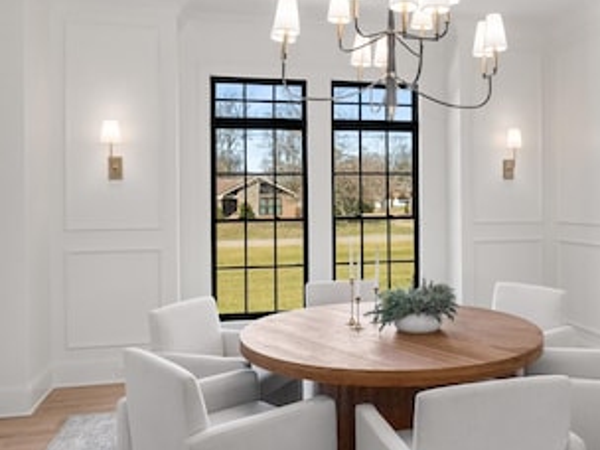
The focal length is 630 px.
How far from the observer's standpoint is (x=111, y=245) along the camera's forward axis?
4842mm

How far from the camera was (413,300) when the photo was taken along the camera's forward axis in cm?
278

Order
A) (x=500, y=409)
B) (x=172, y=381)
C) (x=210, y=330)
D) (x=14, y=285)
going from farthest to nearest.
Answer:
(x=14, y=285) → (x=210, y=330) → (x=172, y=381) → (x=500, y=409)

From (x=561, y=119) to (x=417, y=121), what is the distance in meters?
1.23

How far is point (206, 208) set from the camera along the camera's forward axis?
5215mm

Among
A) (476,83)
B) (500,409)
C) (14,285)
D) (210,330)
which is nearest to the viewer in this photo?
(500,409)

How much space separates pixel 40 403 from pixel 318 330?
241 centimetres

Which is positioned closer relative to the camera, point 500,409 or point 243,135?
point 500,409

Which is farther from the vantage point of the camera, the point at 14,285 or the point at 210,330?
the point at 14,285

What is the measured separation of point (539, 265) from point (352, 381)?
3.49 meters

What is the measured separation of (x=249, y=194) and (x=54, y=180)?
4.66 ft

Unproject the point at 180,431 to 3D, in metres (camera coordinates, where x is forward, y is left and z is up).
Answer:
(2.05, 0.36, -0.64)

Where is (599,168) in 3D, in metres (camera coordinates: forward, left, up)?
(4.50, -2.29, 0.43)

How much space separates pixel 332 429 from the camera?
2.25 metres

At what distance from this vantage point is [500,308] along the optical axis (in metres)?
3.67

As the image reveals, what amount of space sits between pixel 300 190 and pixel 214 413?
289cm

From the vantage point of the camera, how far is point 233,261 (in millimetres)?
5311

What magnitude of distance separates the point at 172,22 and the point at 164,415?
347 cm

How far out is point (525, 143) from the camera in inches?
203

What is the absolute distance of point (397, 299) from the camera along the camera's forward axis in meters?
2.78

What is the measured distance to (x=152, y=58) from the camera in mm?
4827

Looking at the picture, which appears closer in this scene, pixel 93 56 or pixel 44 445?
pixel 44 445

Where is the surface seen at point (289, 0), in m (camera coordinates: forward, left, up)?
(2.68, 0.04, 0.96)
